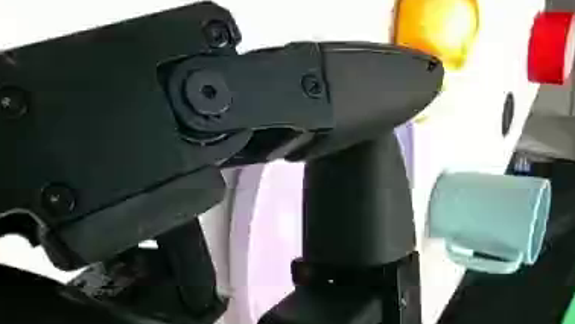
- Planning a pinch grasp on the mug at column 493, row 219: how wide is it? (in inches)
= 4.3
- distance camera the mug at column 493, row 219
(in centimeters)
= 52.0
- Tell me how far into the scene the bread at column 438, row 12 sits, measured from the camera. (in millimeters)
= 394
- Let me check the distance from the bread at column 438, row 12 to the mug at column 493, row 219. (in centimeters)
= 19.6
